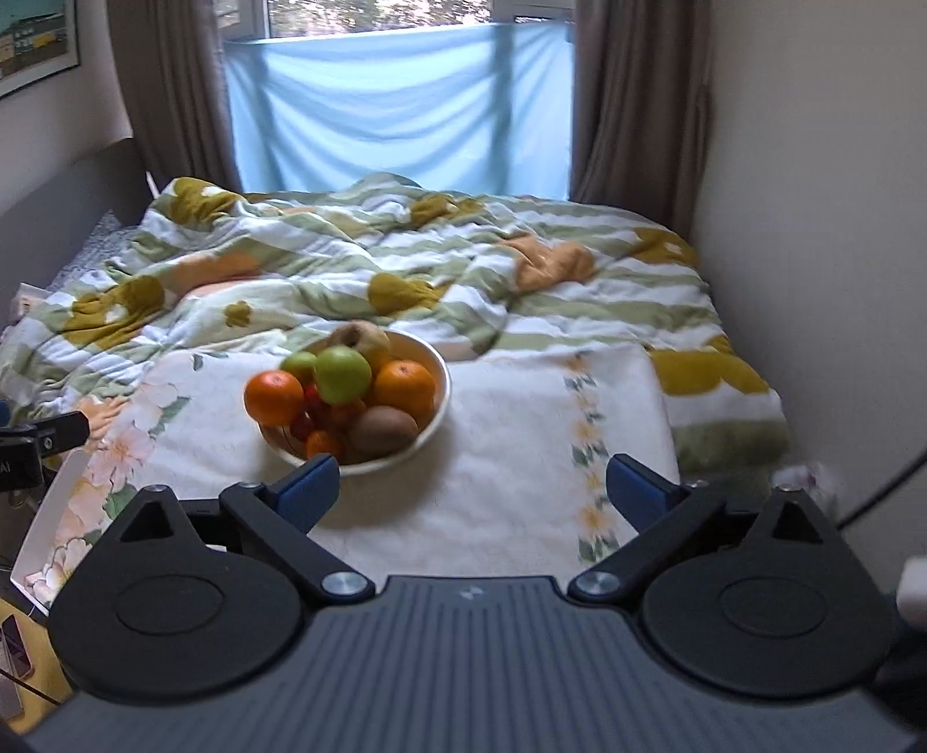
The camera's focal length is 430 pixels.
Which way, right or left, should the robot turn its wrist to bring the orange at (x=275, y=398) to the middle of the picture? left
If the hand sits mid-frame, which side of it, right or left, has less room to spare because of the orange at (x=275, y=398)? left
